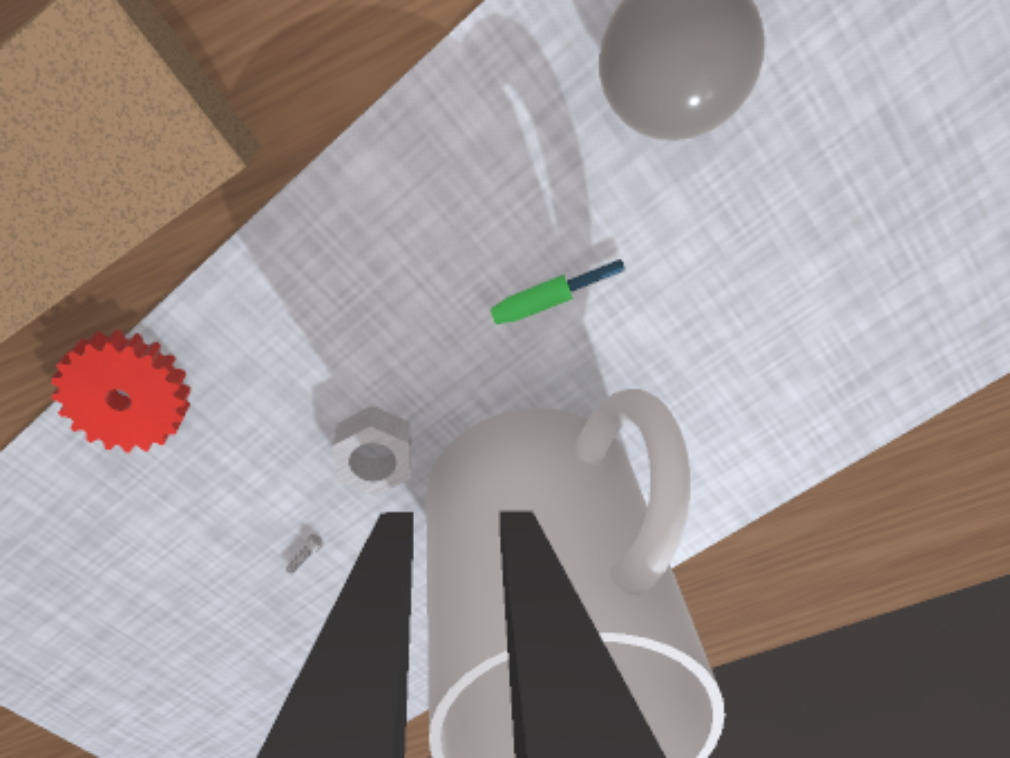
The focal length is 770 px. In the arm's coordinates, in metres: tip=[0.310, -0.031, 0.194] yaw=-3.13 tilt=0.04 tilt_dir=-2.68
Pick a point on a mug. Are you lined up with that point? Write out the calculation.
Mug: pixel (591, 546)
Spot straight below the gripper: (442, 289)
Offset right in the picture ≈ 0.038 m
Offset up in the picture ≈ -0.046 m
Picture right, in the arm's axes = (cos(yaw), sin(yaw)) = (cos(-3.13), sin(-3.13)) = (-1.000, -0.012)
Picture up, in the arm's axes = (-sin(yaw), cos(yaw)) = (0.012, -1.000)
Move = offset right * picture right + offset up * picture up = 0.038 * (-1.000, -0.012) + (-0.046) * (0.012, -1.000) = (-0.039, 0.046) m
Goal = tip + move = (0.310, -0.031) + (-0.039, 0.046) = (0.271, 0.015) m
Length of the move = sqrt((-0.039)^2 + 0.046^2) = 0.060 m
Lined up (within 0.02 m)? 0.060 >= 0.02, so no
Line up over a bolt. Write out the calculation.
Bolt: pixel (305, 553)
Spot straight below the gripper: (442, 289)
Offset right in the picture ≈ -0.054 m
Offset up in the picture ≈ -0.105 m
Picture right, in the arm's axes = (cos(yaw), sin(yaw)) = (cos(-3.13), sin(-3.13)) = (-1.000, -0.012)
Picture up, in the arm's axes = (-sin(yaw), cos(yaw)) = (0.012, -1.000)
Move = offset right * picture right + offset up * picture up = -0.054 * (-1.000, -0.012) + (-0.105) * (0.012, -1.000) = (0.053, 0.106) m
Goal = tip + move = (0.310, -0.031) + (0.053, 0.106) = (0.363, 0.075) m
Length of the move = sqrt(0.053^2 + 0.106^2) = 0.119 m
Lined up before moving (within 0.02 m)? 0.119 >= 0.02, so no
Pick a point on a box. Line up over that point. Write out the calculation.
Box: pixel (7, 193)
Spot straight below the gripper: (442, 289)
Offset right in the picture ≈ -0.114 m
Offset up in the picture ≈ 0.040 m
Picture right, in the arm's axes = (cos(yaw), sin(yaw)) = (cos(-3.13), sin(-3.13)) = (-1.000, -0.012)
Picture up, in the arm's axes = (-sin(yaw), cos(yaw)) = (0.012, -1.000)
Move = offset right * picture right + offset up * picture up = -0.114 * (-1.000, -0.012) + 0.040 * (0.012, -1.000) = (0.114, -0.039) m
Goal = tip + move = (0.310, -0.031) + (0.114, -0.039) = (0.424, -0.070) m
Length of the move = sqrt(0.114^2 + (-0.039)^2) = 0.120 m
Lined up before moving (within 0.02 m)? 0.120 >= 0.02, so no
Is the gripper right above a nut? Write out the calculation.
Nut: pixel (372, 468)
Spot straight below the gripper: (442, 289)
Offset right in the picture ≈ -0.027 m
Offset up in the picture ≈ -0.065 m
Picture right, in the arm's axes = (cos(yaw), sin(yaw)) = (cos(-3.13), sin(-3.13)) = (-1.000, -0.012)
Picture up, in the arm's axes = (-sin(yaw), cos(yaw)) = (0.012, -1.000)
Move = offset right * picture right + offset up * picture up = -0.027 * (-1.000, -0.012) + (-0.065) * (0.012, -1.000) = (0.026, 0.065) m
Goal = tip + move = (0.310, -0.031) + (0.026, 0.065) = (0.336, 0.034) m
Length of the move = sqrt(0.026^2 + 0.065^2) = 0.070 m
Lined up (within 0.02 m)? 0.070 >= 0.02, so no
